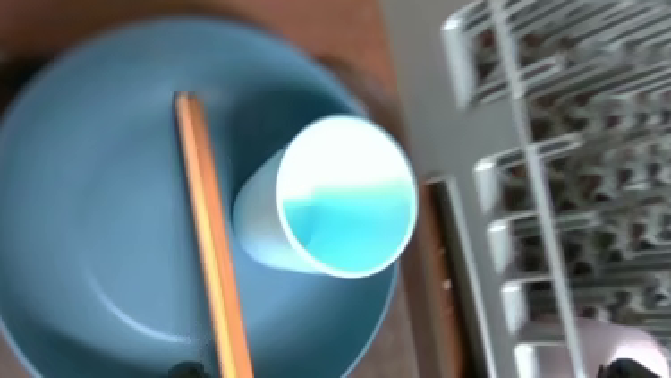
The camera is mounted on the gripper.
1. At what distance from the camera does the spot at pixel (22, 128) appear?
About 0.263 m.
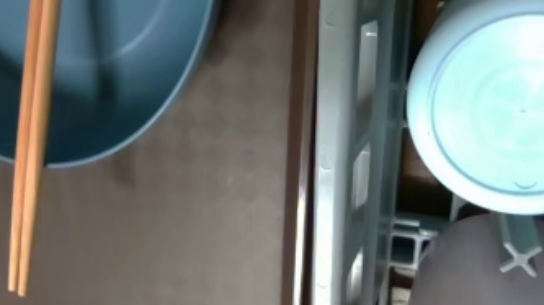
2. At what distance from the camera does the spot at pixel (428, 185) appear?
About 0.239 m.
